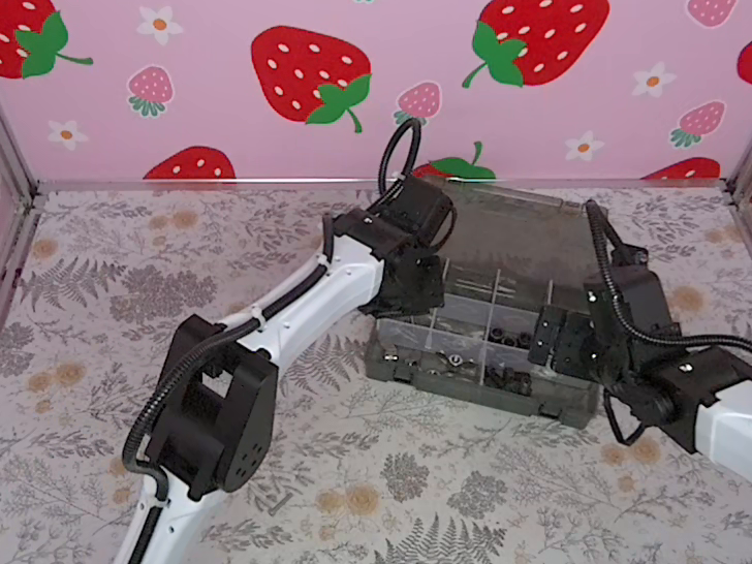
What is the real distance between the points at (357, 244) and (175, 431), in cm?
24.4
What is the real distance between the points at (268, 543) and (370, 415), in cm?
20.5
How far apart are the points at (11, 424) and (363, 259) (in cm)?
55.4
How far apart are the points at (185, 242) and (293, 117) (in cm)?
25.7
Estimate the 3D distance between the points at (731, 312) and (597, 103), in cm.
36.6
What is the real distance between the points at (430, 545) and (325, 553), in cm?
12.1
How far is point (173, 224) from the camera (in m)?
1.188
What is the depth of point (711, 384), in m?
0.600
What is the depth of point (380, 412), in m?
0.980
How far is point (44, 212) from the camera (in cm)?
120.3
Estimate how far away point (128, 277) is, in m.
1.117
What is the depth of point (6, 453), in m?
0.942
